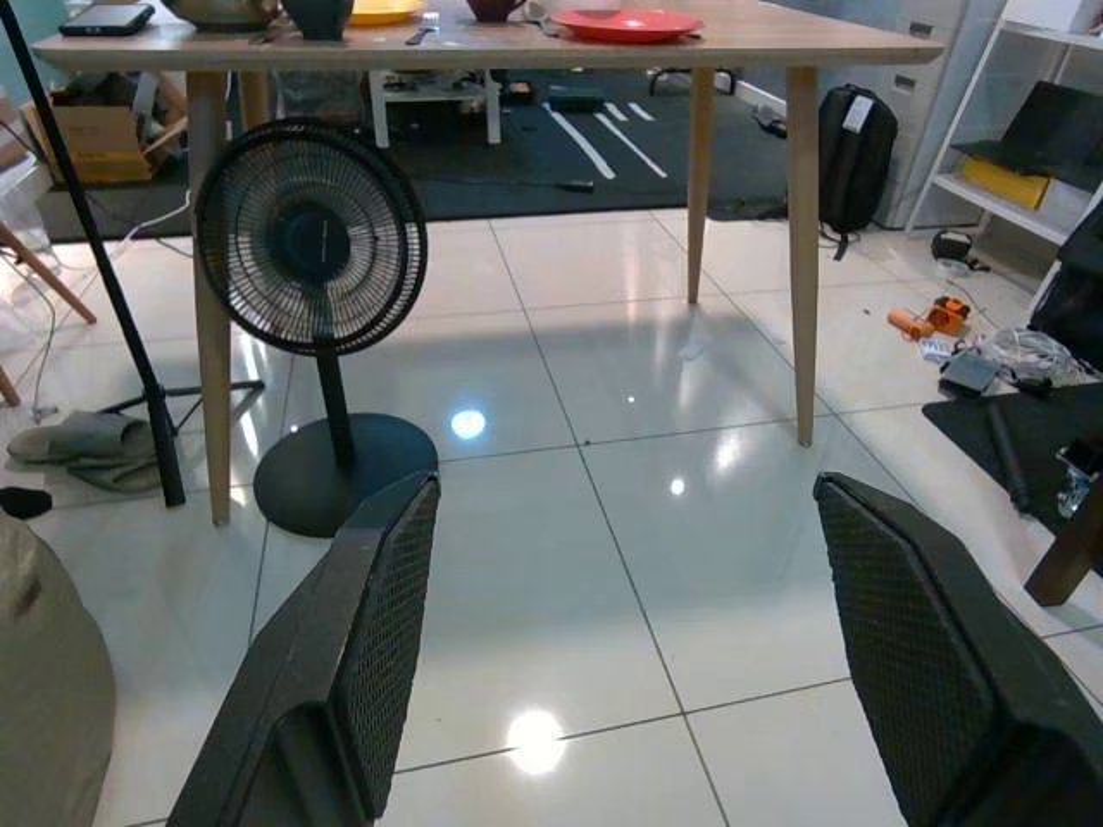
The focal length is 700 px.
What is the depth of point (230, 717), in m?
0.067
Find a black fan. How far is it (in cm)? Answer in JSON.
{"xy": [307, 219], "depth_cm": 91.9}
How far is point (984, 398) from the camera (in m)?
1.437
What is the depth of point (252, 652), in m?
0.076
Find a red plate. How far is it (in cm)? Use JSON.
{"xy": [633, 30], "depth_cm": 86.4}
